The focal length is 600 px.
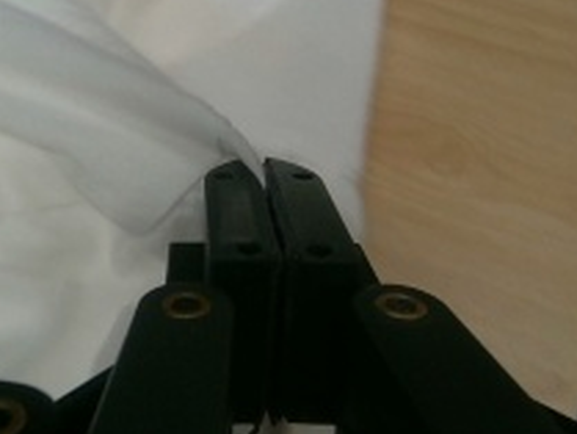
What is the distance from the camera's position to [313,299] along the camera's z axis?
0.081 metres

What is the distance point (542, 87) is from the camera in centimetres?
22.5

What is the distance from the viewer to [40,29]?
0.576 feet

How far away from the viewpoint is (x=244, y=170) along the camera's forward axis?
4.61 inches

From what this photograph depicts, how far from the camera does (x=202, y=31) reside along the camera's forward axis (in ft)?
0.674

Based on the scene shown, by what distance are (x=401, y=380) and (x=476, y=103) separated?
0.172 m

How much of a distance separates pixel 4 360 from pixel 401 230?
0.119 meters

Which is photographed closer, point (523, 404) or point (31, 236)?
point (523, 404)

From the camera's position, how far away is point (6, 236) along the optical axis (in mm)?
161

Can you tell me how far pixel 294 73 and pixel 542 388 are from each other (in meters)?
0.119

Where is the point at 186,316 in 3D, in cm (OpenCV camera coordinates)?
(-1.2, 1.2, 7.1)

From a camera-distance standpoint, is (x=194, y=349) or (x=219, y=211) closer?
(x=194, y=349)

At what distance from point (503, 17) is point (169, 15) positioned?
127 mm

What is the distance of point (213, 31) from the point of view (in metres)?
0.206

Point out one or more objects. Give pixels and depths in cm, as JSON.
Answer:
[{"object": "cloth", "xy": [167, 150], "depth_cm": 17.0}]

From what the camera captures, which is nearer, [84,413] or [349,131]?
[84,413]

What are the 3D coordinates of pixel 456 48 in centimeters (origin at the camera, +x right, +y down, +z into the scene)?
(6.1, -6.2, 22.9)

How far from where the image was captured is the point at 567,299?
0.620 feet
